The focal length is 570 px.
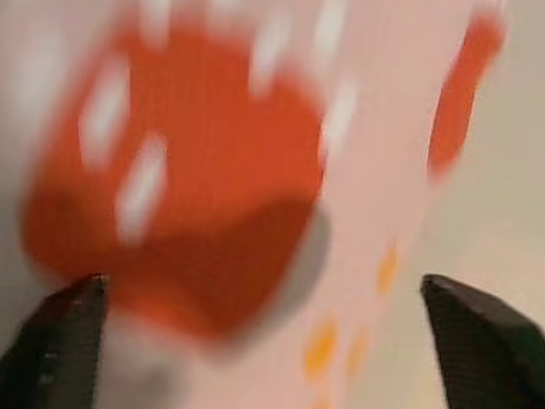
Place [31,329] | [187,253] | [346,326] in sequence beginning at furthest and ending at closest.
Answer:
1. [346,326]
2. [187,253]
3. [31,329]

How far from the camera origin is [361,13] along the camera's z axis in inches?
5.24

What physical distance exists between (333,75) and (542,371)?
75 mm

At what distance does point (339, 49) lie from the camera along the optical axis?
13.0cm

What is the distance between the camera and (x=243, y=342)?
12.8cm

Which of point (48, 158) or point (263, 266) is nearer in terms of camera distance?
point (48, 158)

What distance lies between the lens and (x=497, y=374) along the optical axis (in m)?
0.087

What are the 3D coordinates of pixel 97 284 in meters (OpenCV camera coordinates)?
(-0.030, 0.014, 0.095)

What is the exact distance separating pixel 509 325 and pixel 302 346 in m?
0.069

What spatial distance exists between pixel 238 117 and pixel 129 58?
0.026 m

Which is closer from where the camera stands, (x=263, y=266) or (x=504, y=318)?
(x=504, y=318)

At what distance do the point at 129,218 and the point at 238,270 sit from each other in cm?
3.0

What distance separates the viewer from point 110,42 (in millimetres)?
88

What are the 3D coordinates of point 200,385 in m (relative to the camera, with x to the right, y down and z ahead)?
(-0.016, 0.039, 0.121)

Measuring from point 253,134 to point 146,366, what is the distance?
0.166ft

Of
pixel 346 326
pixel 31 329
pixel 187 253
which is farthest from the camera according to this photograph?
pixel 346 326

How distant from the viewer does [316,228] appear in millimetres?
138

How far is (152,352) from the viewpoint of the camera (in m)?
0.110

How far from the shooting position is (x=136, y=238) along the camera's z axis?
0.102 m

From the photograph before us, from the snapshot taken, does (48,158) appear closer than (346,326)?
Yes

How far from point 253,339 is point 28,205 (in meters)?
0.063

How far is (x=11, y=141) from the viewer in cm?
8.1

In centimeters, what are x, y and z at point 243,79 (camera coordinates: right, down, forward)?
(-0.6, -2.4, 10.8)
